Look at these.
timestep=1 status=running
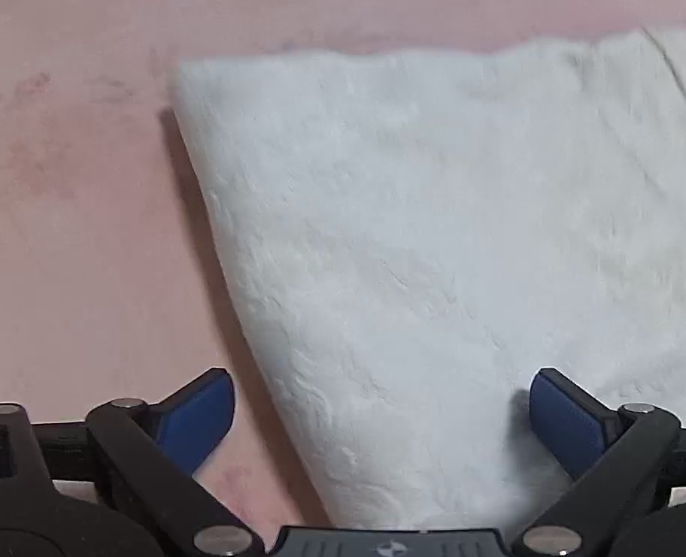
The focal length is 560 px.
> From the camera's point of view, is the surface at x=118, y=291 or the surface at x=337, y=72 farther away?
The surface at x=337, y=72
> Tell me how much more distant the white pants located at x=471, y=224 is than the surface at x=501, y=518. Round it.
About 6 cm
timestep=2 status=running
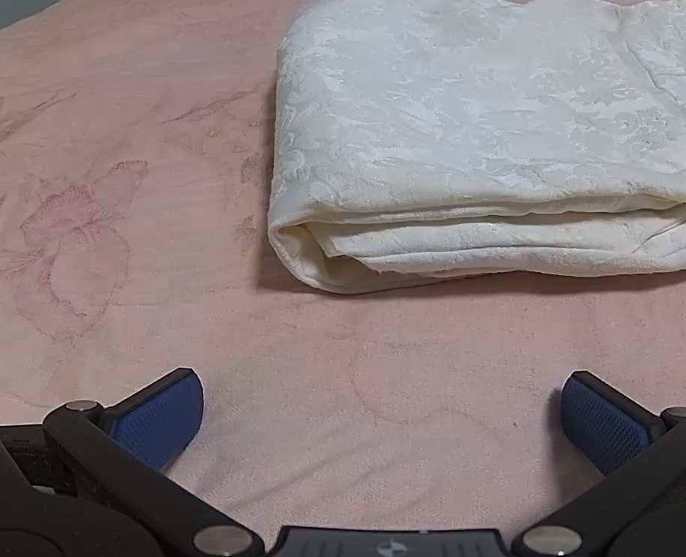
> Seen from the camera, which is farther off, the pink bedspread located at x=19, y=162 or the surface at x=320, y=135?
The pink bedspread located at x=19, y=162
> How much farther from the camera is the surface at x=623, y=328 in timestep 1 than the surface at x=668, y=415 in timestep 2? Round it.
8 cm
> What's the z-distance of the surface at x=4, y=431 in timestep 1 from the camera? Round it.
About 8 cm
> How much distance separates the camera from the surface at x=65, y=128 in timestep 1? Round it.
About 24 cm
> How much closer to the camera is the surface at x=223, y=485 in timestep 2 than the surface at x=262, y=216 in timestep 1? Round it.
4 cm
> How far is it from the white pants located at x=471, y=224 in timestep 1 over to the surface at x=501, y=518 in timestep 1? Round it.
About 10 cm
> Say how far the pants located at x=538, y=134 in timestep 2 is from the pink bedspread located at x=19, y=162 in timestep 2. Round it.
About 25 cm
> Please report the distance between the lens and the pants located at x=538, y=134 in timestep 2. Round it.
About 21 cm
